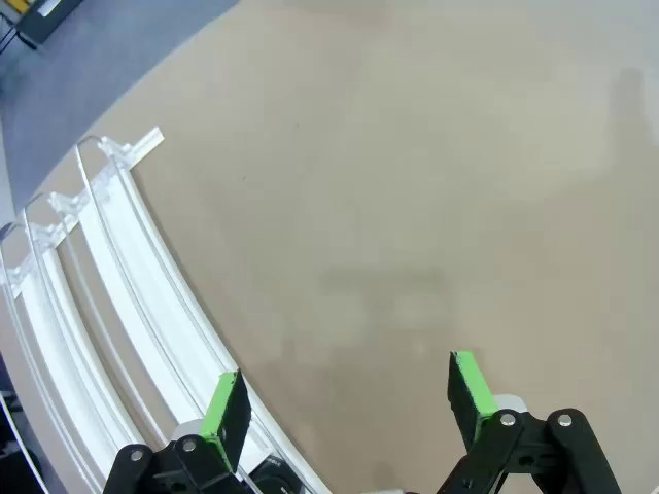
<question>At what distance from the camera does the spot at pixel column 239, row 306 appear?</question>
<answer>10.1 inches from the camera.</answer>
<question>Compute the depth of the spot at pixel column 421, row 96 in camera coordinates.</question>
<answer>Looks like 10.1 inches.</answer>
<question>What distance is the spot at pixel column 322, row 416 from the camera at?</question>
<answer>Its depth is about 9.5 inches.</answer>
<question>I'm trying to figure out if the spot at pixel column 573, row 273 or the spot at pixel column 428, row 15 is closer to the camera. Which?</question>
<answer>The spot at pixel column 573, row 273 is the nearer one.</answer>
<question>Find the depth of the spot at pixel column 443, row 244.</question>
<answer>9.6 inches.</answer>
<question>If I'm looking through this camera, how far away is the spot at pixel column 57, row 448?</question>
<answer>Looks like 10.5 inches.</answer>
